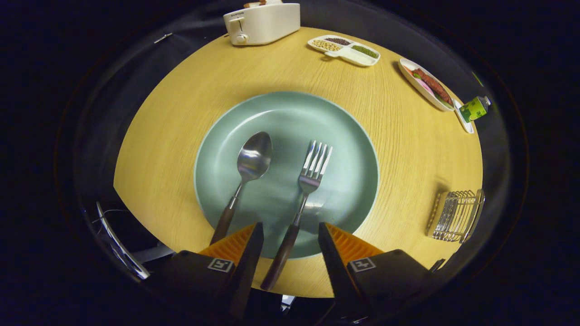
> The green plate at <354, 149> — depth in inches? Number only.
6.7
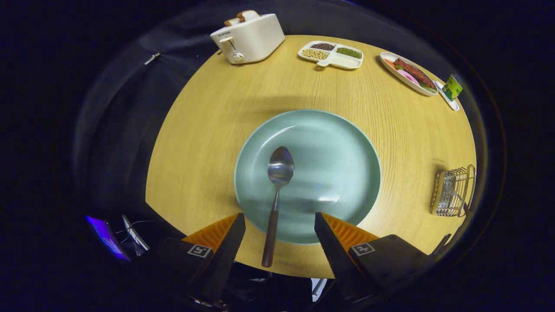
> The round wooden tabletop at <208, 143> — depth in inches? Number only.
10.1
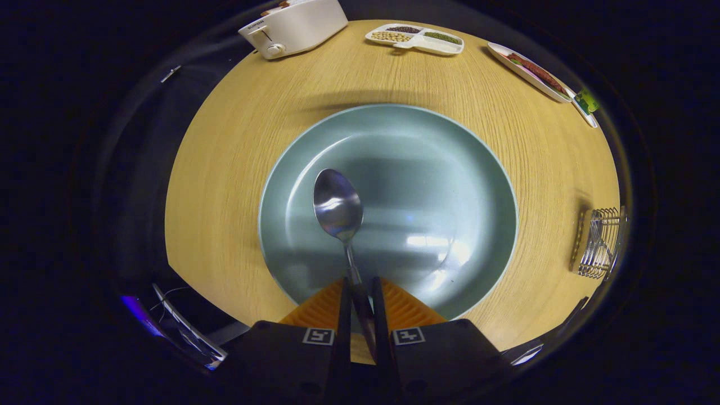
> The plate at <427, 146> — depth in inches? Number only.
5.7
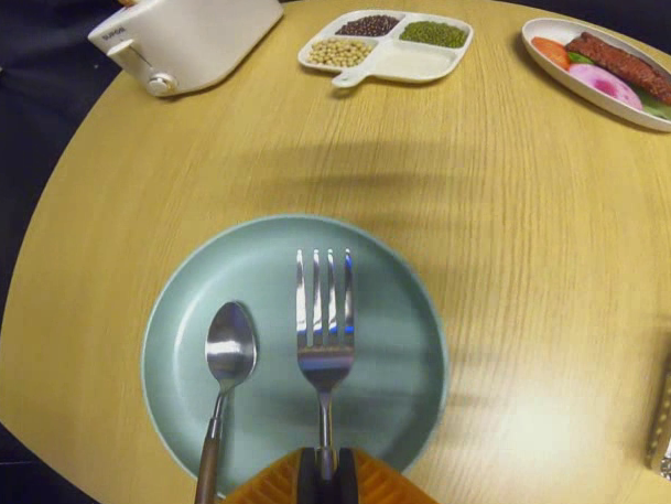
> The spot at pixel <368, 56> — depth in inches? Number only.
12.2
